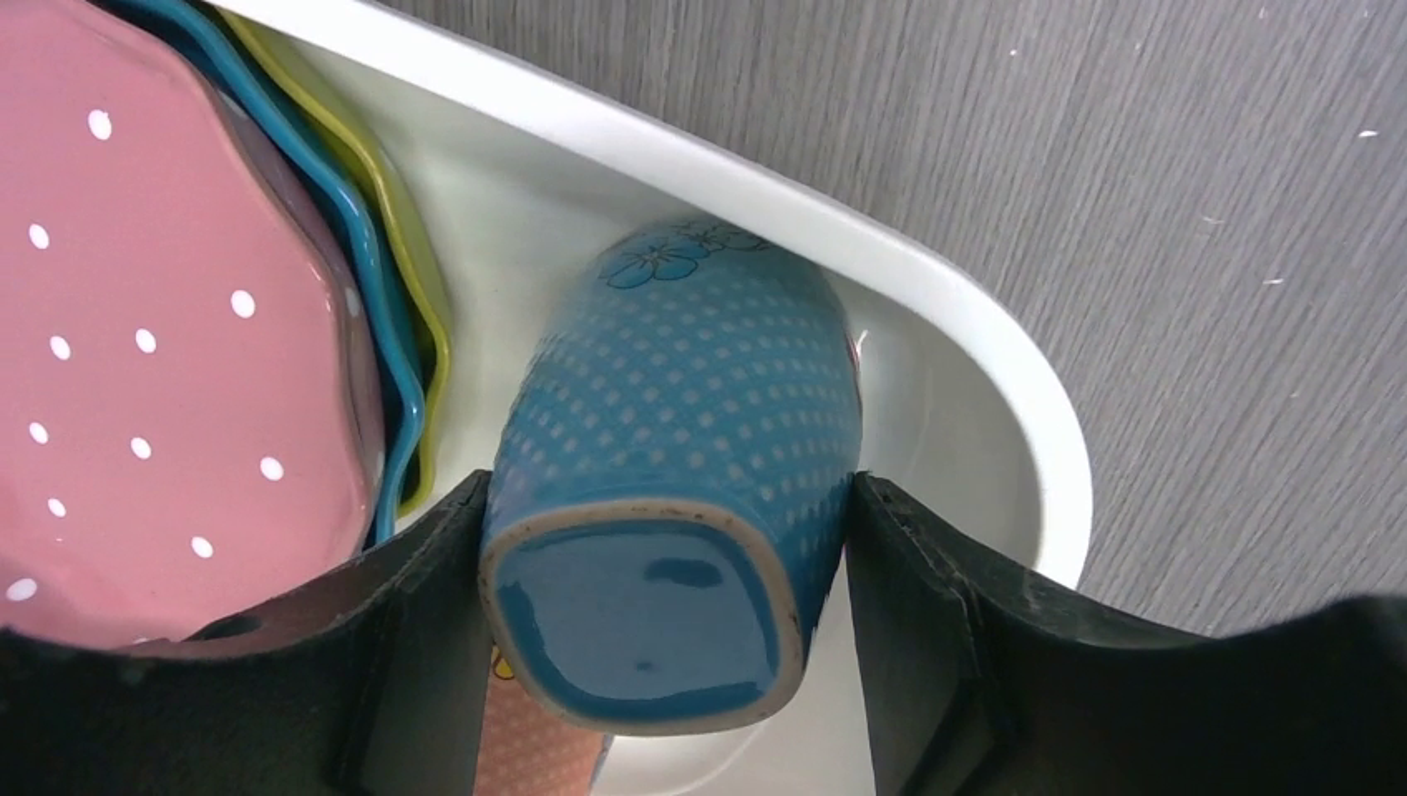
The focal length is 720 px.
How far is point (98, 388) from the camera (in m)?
0.191
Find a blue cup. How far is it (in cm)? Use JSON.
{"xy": [676, 463], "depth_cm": 10.9}
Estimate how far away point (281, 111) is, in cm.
15.8
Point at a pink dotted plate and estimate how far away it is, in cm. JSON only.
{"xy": [193, 438], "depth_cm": 18.9}
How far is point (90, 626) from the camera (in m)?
0.218
